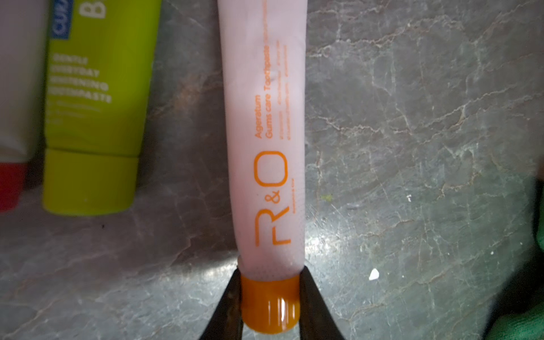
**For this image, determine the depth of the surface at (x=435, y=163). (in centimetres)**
14.4 cm.

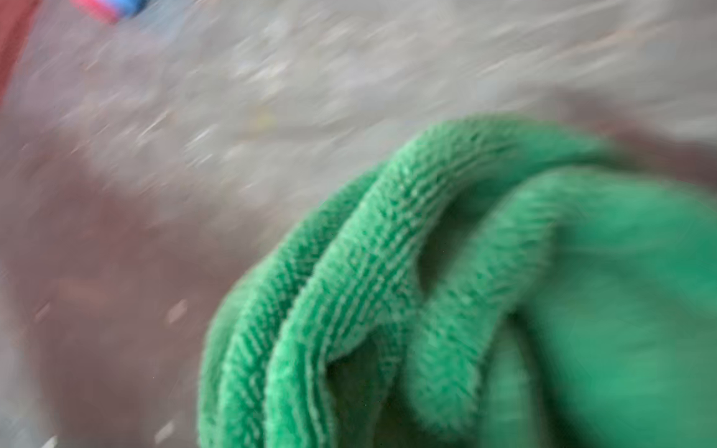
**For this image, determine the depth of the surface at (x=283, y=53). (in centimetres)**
17.7 cm.

